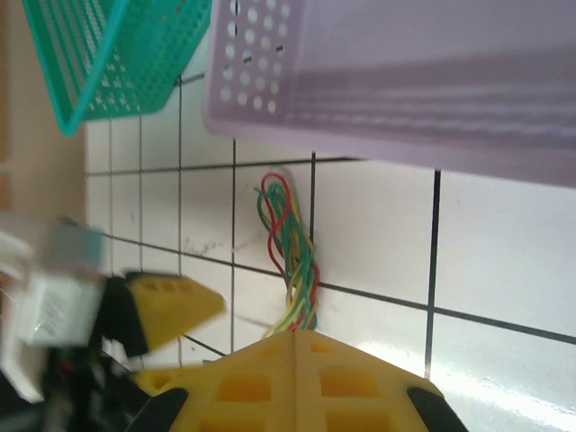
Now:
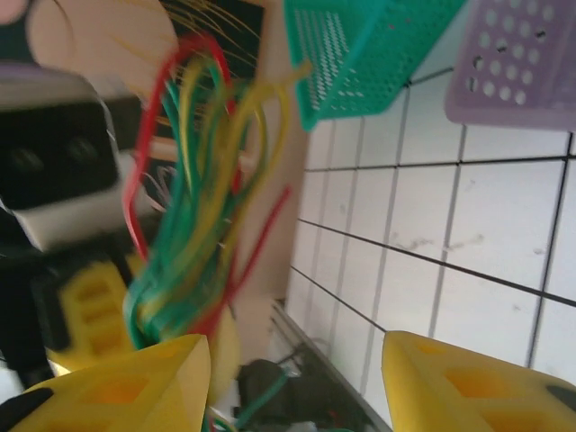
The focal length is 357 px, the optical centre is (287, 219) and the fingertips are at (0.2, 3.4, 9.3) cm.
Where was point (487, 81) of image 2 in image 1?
[239, 90]
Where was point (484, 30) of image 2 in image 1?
[228, 41]
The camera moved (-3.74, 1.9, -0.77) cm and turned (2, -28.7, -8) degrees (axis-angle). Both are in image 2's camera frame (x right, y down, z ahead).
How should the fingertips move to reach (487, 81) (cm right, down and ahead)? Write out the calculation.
In image 1: (239, 90)
Lens distortion: too large to triangulate
Depth by eye ≈ 25.5 cm
Right of the camera ≈ 14.5 cm
Down from the camera ≈ -10.0 cm
Offset = (right, down, depth) − fingertips = (14.5, -10.0, 25.5) − (0.2, 3.4, 9.3) = (14.3, -13.4, 16.2) cm
Between the fingers? no
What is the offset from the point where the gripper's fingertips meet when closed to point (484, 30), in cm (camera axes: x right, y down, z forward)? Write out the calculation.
In image 1: (228, 41)
Lens distortion: too large to triangulate
Depth by eye ≈ 24.4 cm
Right of the camera ≈ 13.7 cm
Down from the camera ≈ -13.2 cm
Offset = (right, down, depth) − fingertips = (13.7, -13.2, 24.4) − (0.2, 3.4, 9.3) = (13.5, -16.6, 15.1) cm
Between the fingers? no
